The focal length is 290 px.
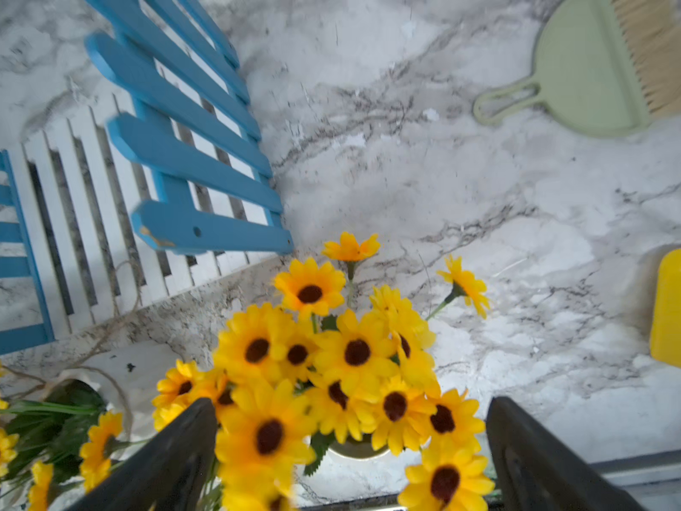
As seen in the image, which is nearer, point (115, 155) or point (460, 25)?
point (460, 25)

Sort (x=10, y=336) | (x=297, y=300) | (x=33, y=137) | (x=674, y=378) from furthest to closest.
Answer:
(x=33, y=137) → (x=10, y=336) → (x=674, y=378) → (x=297, y=300)

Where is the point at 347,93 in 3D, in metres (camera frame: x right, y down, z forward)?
(0.007, -0.145, 0.275)

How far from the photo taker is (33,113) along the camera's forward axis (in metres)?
0.341

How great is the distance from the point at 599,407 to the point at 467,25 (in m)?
0.328

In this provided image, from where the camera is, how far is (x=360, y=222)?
27.2 centimetres

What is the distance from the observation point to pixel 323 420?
0.402 ft

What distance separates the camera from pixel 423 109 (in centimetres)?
26.2

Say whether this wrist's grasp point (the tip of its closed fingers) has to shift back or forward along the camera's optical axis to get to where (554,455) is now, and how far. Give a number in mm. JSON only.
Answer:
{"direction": "back", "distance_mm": 27}

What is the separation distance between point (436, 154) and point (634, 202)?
6.45 inches

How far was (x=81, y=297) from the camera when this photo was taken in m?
0.307

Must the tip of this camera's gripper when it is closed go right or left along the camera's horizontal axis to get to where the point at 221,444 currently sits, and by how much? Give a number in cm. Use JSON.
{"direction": "left", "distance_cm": 4.9}

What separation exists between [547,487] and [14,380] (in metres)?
0.521

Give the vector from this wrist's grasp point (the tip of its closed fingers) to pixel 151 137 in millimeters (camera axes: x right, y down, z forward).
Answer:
(-94, -104, 45)

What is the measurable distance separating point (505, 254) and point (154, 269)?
337 mm

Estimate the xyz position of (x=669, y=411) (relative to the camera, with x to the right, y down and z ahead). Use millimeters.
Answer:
(265, 117, 225)

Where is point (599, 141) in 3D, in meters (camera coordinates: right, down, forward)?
(0.218, -0.089, 0.236)

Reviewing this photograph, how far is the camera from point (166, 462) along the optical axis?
7.5 centimetres

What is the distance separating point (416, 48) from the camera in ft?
0.863

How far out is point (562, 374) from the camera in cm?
24.0

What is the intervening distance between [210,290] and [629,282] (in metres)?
0.380

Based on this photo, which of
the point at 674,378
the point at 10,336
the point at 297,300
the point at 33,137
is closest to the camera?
the point at 297,300

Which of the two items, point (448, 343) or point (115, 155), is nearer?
point (448, 343)

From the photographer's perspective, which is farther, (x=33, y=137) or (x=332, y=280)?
(x=33, y=137)

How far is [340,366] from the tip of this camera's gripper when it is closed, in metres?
0.034

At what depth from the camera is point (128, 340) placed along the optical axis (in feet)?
1.046

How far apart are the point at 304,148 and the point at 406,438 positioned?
24.2 centimetres
